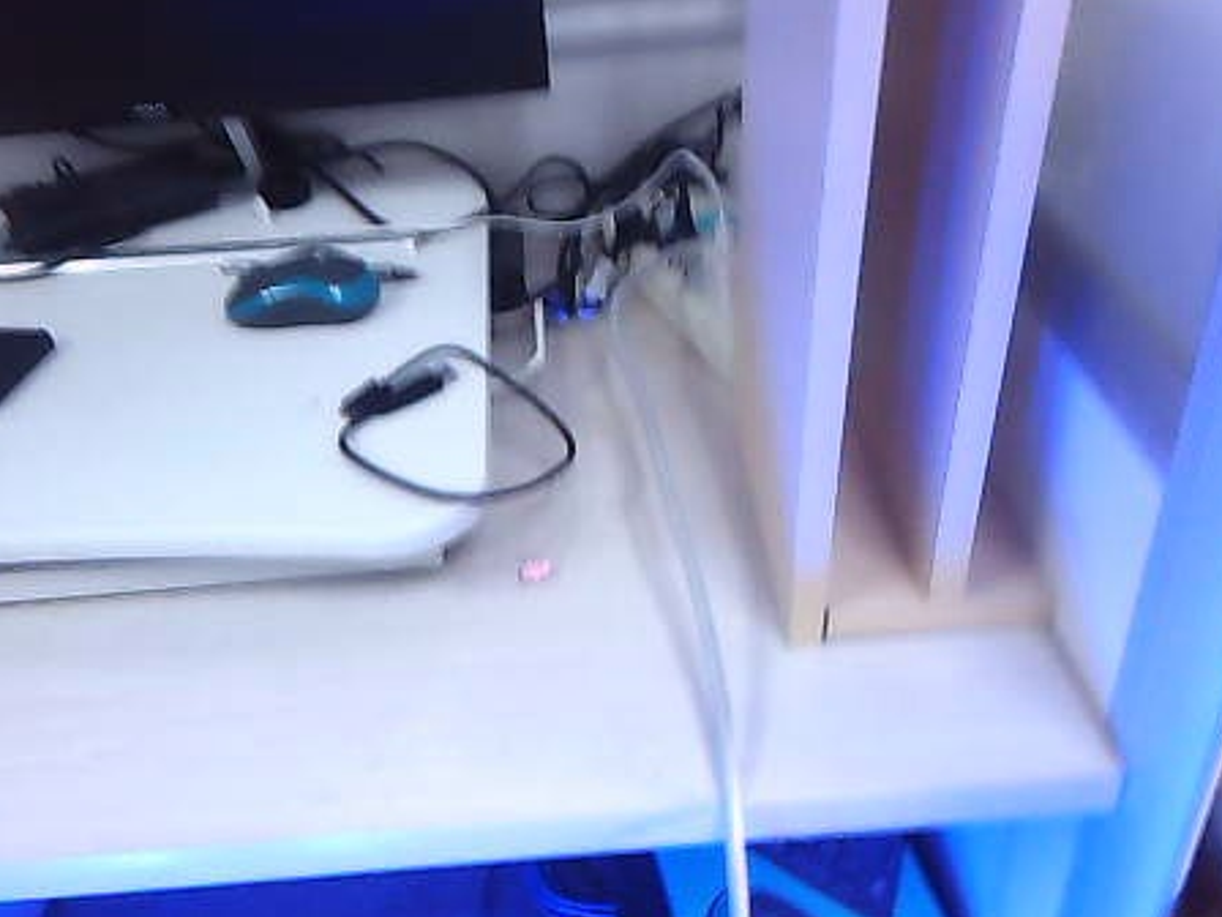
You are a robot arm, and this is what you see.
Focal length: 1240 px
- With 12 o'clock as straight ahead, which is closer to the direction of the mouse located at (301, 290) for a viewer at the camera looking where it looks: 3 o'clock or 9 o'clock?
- 9 o'clock
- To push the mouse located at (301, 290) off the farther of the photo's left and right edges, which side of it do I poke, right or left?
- left
